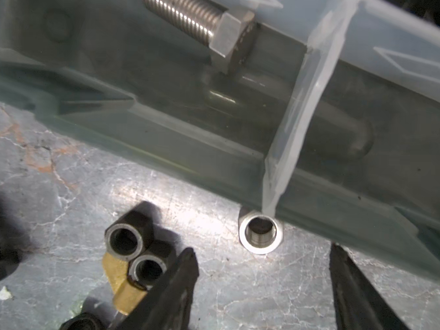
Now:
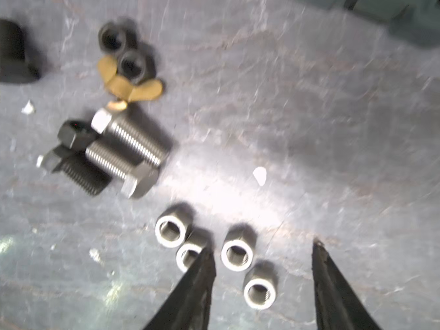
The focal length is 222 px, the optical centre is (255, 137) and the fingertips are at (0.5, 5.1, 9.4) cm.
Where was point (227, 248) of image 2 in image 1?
out of view
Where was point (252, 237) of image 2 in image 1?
out of view
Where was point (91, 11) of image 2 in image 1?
[93, 189]
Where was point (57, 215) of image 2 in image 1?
out of view
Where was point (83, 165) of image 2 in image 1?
out of view
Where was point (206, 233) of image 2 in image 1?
out of view
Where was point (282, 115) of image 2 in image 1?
[329, 311]
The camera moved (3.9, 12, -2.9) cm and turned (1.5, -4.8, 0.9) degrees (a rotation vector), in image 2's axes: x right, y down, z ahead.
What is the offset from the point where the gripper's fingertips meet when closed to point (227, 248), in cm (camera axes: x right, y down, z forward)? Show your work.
Match in image 1: out of view, so can't triangulate
Estimated depth: about 16.6 cm
Right of the camera: about -2.1 cm
Down from the camera: about 7.8 cm
Offset = (right, down, depth) - fingertips = (-2.1, 7.8, 16.6) - (0.5, 5.1, 9.4) = (-2.6, 2.7, 7.2) cm
Between the fingers? no
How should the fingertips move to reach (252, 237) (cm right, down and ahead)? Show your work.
Match in image 1: out of view, so can't triangulate
Estimated depth: about 17.7 cm
Right of the camera: about -0.3 cm
Down from the camera: about 7.5 cm
Offset = (right, down, depth) - fingertips = (-0.3, 7.5, 17.7) - (0.5, 5.1, 9.4) = (-0.8, 2.4, 8.3) cm
Between the fingers? no
